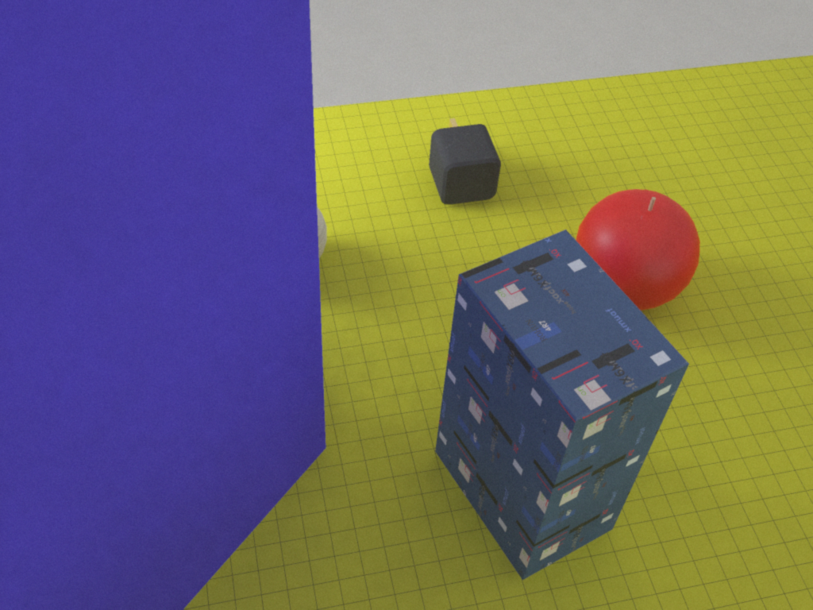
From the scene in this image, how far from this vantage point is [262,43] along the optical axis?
33.3 centimetres

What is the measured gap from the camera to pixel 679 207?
0.628m

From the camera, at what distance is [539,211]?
28.25 inches

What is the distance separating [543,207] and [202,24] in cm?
45.0

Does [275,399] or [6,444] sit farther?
[275,399]

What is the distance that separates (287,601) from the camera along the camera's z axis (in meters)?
0.521

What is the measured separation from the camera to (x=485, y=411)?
1.612 feet

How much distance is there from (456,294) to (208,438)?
0.442ft

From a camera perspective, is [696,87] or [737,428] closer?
[737,428]

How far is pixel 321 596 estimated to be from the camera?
0.524 meters

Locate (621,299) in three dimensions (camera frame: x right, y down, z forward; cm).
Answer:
(10.0, -0.2, 45.1)

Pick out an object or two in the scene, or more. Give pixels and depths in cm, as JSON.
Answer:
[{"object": "box", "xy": [550, 398], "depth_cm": 42.1}]

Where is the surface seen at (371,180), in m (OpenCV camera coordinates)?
(-0.027, -0.094, 0.730)

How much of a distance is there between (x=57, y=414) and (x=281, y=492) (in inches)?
9.26

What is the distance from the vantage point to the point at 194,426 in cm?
42.7

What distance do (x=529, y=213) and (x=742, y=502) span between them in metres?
0.257

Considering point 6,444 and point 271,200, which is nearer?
point 6,444

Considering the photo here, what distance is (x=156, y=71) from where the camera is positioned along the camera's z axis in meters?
0.295
